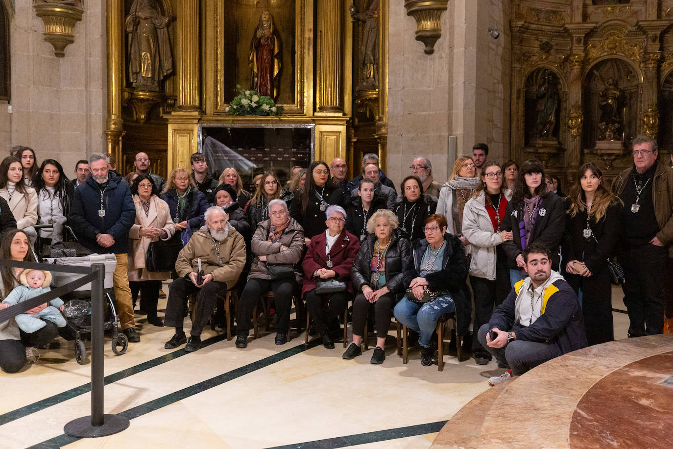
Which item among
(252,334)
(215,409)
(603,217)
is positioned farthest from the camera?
(252,334)

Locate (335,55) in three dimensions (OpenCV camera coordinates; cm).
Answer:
(-1, -291, 1143)

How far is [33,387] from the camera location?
188 inches

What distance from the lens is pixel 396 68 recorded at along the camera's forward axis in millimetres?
8938

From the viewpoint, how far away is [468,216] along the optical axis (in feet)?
18.4

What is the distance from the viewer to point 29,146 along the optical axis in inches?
385

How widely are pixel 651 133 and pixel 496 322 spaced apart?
709 cm

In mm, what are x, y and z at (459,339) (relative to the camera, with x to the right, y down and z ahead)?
(1032, 967, 5555)

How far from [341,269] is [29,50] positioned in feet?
21.6

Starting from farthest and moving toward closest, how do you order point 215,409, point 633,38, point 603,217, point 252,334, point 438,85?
point 633,38
point 438,85
point 252,334
point 603,217
point 215,409

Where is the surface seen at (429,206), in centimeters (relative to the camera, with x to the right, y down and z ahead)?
(87, -17, 618)

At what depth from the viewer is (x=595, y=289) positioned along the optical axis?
5324 mm

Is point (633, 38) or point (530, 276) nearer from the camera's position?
point (530, 276)

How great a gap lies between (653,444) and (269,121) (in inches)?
379

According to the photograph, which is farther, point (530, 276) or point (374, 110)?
point (374, 110)

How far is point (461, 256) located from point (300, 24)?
24.3ft

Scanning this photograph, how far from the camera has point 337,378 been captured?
5.07 m

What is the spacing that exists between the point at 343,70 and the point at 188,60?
2693 mm

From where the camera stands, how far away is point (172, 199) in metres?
7.00

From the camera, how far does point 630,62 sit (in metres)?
10.4

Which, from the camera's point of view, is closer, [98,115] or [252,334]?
[252,334]

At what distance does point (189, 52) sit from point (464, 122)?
5353mm

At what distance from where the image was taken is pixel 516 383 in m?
3.27
